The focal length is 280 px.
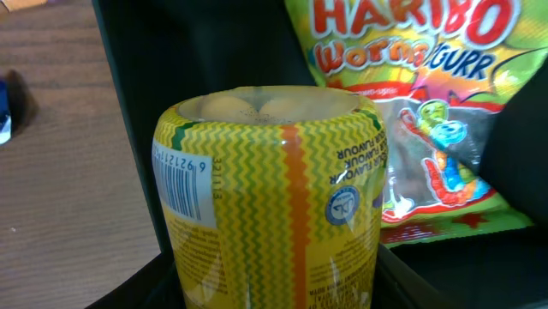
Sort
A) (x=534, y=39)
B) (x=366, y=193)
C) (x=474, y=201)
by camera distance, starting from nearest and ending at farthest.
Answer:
(x=366, y=193), (x=534, y=39), (x=474, y=201)

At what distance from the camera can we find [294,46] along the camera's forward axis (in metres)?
0.172

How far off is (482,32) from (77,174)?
0.801ft

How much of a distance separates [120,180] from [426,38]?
7.64 inches

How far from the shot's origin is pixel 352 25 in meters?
0.138

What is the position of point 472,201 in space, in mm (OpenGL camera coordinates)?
(113, -27, -159)

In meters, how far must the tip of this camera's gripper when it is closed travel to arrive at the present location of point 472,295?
0.102

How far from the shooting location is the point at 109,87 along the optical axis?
172 millimetres

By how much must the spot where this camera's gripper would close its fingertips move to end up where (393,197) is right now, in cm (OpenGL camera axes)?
(6.5, 1.0, -5.7)

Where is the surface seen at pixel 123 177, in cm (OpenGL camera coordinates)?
(-9.7, -1.4, -17.6)

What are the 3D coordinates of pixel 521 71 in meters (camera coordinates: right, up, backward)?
(0.122, 0.041, -0.136)

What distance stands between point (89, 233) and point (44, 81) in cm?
9.8

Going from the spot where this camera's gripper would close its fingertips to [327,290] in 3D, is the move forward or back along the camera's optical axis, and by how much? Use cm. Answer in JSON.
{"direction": "back", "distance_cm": 3.5}

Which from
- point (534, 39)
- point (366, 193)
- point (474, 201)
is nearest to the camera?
point (366, 193)

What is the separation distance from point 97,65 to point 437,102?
0.205 m

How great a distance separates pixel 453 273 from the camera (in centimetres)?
14.0

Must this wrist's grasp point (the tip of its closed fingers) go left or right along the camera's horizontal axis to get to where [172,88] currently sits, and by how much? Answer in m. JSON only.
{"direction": "left", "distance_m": 0.058}

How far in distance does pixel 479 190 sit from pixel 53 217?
0.852ft

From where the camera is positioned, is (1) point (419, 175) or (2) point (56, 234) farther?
(2) point (56, 234)

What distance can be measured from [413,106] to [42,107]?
224 mm

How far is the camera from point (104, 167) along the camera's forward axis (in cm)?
17.5

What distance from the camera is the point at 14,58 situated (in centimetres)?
16.6

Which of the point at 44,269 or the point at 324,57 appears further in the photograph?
the point at 44,269

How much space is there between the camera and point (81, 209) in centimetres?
17.5

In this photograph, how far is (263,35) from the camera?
0.174 m

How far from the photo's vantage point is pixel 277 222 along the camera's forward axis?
0.054 m
